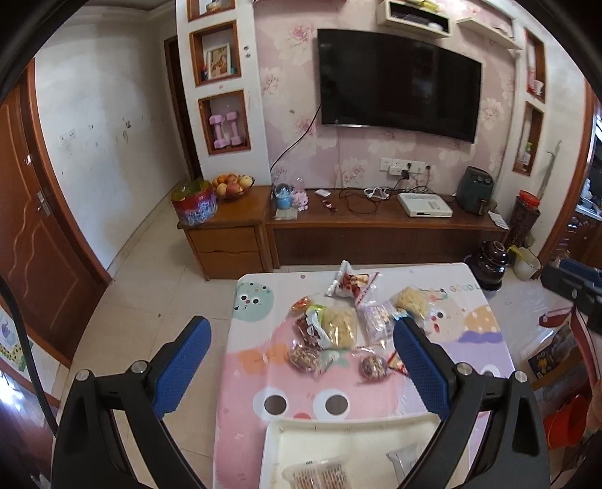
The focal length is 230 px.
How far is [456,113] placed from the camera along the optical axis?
1014 mm

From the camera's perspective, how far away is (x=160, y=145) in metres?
2.104

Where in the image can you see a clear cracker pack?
(320, 475)

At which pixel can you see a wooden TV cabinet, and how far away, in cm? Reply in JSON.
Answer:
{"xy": [376, 230], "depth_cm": 127.0}

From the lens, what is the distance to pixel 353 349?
0.432 metres

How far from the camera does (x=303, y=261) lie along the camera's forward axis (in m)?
1.494

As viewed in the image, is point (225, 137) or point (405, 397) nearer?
point (405, 397)

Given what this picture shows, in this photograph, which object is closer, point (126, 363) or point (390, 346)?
point (390, 346)

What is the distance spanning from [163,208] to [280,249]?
5.817 ft

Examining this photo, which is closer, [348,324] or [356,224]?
[348,324]

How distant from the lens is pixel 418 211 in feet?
4.046

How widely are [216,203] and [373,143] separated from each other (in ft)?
3.338

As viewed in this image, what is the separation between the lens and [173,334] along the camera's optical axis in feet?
3.840

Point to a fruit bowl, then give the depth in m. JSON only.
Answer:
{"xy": [231, 184], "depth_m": 1.209}

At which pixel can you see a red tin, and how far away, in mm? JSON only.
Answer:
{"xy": [194, 207], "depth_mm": 1057}

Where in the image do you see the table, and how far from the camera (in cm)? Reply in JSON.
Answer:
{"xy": [263, 361], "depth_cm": 42.6}

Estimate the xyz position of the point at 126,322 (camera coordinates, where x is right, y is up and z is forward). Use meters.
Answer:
(-1.192, -0.463, 1.226)

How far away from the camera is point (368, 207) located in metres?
1.346

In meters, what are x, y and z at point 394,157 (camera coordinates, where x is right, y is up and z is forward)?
(0.622, 0.644, 1.343)

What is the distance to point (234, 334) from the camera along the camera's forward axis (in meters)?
0.475

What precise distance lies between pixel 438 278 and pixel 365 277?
237mm

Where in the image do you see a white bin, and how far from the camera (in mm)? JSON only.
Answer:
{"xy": [354, 429], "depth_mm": 306}

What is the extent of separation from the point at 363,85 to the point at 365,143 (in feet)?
1.270
